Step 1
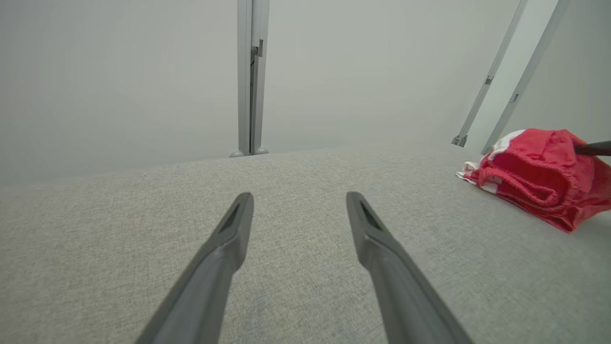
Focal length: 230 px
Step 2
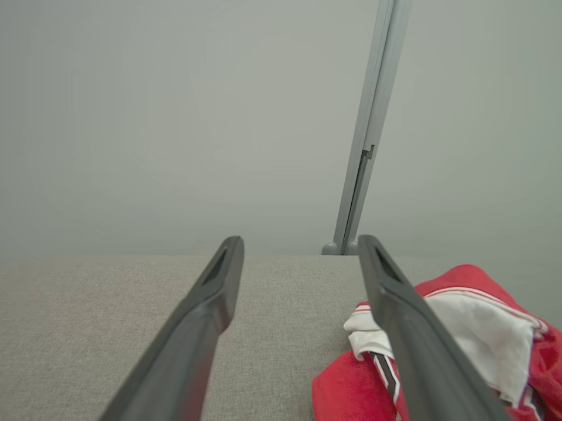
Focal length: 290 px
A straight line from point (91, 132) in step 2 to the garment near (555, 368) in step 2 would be 68.2 centimeters long.
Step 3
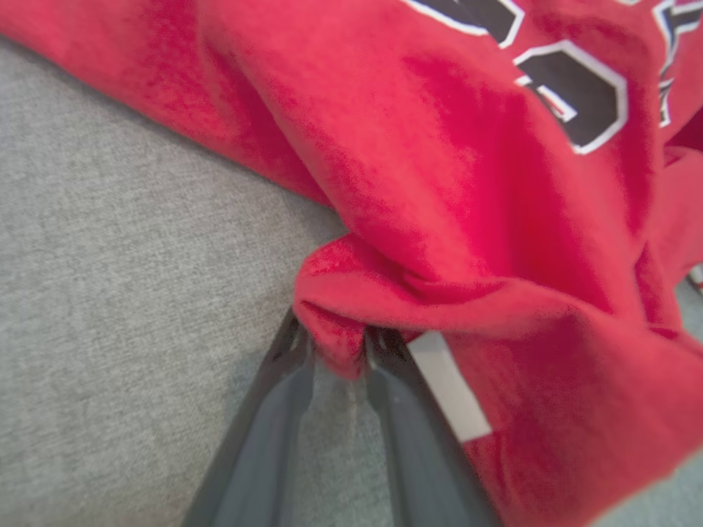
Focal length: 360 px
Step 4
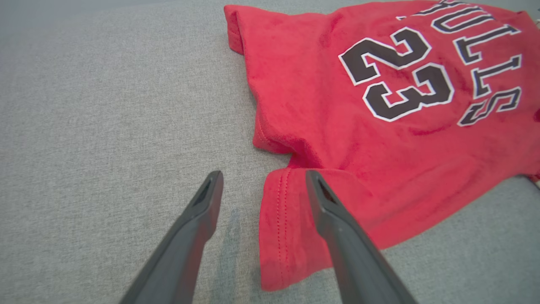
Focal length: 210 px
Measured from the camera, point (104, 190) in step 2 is 59.7 centimeters away.
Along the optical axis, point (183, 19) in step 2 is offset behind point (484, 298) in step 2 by 32.3 centimeters.
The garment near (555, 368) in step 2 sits 14.3 centimeters from the camera.
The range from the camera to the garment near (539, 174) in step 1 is 28.5 centimeters.
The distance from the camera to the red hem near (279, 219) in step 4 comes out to 12.3 centimeters.
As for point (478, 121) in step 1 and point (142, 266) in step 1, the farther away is point (478, 121) in step 1.
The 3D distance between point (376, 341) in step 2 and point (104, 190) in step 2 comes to 59.1 centimeters.
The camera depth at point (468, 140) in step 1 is 102.9 centimeters.
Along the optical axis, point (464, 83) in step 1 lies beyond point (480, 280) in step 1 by 70.6 centimeters.
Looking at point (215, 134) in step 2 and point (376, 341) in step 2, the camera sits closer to point (376, 341) in step 2.
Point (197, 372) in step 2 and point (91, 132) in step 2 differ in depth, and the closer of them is point (197, 372) in step 2.
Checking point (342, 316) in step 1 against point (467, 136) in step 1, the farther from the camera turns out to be point (467, 136) in step 1.
